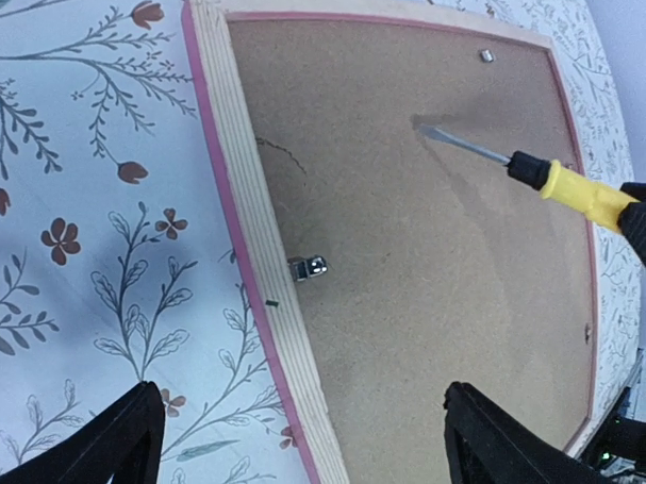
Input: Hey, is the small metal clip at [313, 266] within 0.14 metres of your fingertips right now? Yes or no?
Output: yes
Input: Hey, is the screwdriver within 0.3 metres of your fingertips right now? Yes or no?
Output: yes
